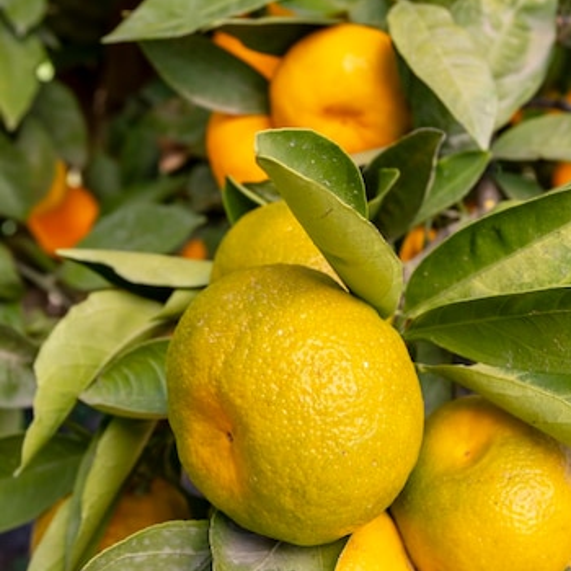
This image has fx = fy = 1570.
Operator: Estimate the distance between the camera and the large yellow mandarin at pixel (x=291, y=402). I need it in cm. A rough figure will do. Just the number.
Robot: 40
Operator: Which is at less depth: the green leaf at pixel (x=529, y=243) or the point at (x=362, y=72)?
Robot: green leaf at pixel (x=529, y=243)
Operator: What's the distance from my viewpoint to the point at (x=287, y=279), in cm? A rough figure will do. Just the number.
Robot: 42
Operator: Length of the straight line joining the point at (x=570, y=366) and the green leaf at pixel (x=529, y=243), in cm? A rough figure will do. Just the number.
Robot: 4
